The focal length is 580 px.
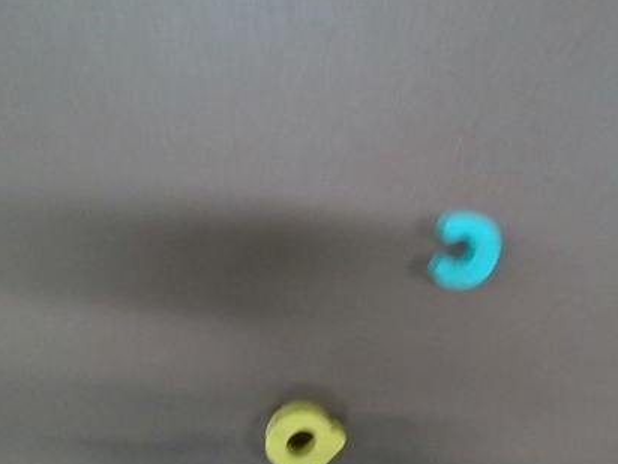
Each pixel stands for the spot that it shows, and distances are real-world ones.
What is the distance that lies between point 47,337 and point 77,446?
0.137ft

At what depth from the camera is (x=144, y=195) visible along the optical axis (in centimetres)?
18.7

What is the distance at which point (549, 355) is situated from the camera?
213 millimetres

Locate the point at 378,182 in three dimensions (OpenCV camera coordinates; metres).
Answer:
(0.023, -0.016, 0.193)

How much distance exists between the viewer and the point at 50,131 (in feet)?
0.592

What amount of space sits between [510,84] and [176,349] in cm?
14.2

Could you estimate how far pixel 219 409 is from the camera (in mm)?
203

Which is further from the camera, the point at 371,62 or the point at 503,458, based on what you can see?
the point at 503,458

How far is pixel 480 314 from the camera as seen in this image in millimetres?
206

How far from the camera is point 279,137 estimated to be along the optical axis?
0.615 feet

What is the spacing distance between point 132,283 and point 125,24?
7.8 cm

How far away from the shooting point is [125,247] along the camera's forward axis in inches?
7.44

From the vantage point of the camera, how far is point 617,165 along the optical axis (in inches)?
7.91

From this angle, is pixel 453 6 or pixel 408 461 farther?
pixel 408 461

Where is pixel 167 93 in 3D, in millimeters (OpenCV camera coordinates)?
(-42, -41, 182)

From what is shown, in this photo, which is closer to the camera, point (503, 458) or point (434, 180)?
point (434, 180)

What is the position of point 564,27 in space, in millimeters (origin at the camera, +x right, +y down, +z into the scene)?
(83, -66, 190)

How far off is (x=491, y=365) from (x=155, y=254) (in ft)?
0.416

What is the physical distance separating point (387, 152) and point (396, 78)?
0.023 metres

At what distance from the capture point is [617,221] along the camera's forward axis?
0.205 meters

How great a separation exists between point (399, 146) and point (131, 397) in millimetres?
125
